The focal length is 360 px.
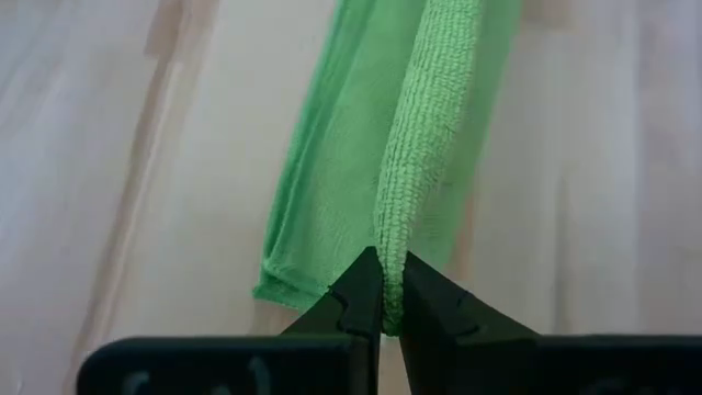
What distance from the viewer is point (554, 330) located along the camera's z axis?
16.1 cm

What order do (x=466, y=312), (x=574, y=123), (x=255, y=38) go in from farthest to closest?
(x=574, y=123), (x=255, y=38), (x=466, y=312)

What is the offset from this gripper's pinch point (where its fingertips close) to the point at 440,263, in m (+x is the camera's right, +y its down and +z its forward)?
(0.027, 0.008, 0.045)

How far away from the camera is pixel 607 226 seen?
0.581ft

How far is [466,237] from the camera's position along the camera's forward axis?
0.527 ft

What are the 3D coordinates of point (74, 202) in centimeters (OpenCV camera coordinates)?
(-10.4, 0.1, 13.1)

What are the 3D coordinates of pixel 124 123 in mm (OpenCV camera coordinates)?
(-91, -31, 139)

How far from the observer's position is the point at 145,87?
143mm

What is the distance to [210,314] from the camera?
134 mm

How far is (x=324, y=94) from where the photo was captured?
0.511 ft

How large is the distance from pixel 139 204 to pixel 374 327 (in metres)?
0.115

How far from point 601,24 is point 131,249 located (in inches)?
10.36

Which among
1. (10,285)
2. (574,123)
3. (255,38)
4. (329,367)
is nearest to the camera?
(329,367)

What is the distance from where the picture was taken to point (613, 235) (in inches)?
6.97

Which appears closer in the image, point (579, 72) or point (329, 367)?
point (329, 367)

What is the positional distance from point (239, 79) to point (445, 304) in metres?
0.129

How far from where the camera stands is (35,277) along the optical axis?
0.124 meters

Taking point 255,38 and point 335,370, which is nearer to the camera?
point 335,370

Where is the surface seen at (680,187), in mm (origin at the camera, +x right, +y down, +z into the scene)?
(178, -8, 192)

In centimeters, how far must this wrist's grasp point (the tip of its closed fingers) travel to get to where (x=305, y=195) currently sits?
5.2

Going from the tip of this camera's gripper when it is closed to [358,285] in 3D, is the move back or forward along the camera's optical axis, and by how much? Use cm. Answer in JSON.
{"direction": "back", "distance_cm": 3.2}

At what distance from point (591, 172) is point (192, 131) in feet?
0.630

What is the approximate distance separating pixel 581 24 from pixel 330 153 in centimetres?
16.6

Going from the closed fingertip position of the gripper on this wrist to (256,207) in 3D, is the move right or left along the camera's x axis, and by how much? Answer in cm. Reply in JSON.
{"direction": "left", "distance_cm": 5.0}

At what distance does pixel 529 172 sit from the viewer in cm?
17.3

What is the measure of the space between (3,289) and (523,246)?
0.674 feet

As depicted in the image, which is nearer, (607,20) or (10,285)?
(10,285)
